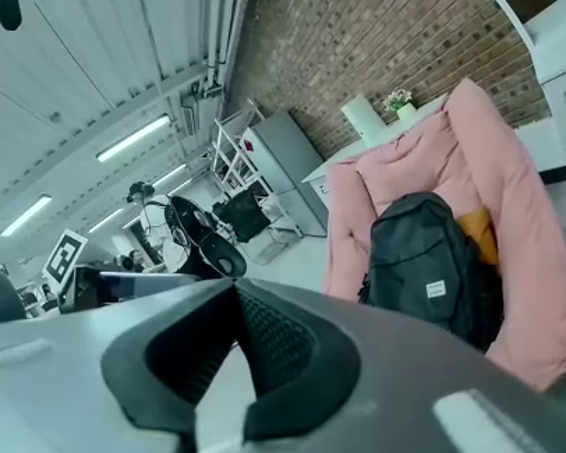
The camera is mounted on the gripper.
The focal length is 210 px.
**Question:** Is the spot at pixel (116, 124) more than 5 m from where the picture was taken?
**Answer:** No.

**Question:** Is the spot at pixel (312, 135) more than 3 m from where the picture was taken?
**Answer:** No.

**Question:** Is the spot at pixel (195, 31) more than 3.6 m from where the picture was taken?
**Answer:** No.

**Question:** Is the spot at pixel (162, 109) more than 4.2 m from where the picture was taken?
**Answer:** No.

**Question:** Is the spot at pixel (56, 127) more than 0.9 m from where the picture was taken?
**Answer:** Yes.

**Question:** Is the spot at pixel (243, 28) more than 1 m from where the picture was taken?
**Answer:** Yes.

